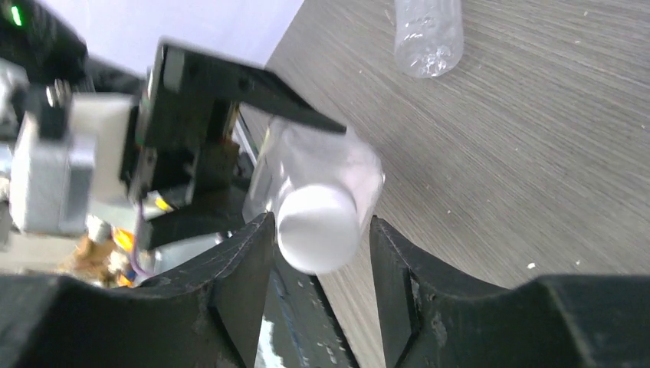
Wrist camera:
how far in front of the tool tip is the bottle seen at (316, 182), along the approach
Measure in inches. roughly 1.2in
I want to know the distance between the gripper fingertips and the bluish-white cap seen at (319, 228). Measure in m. roughly 0.006m
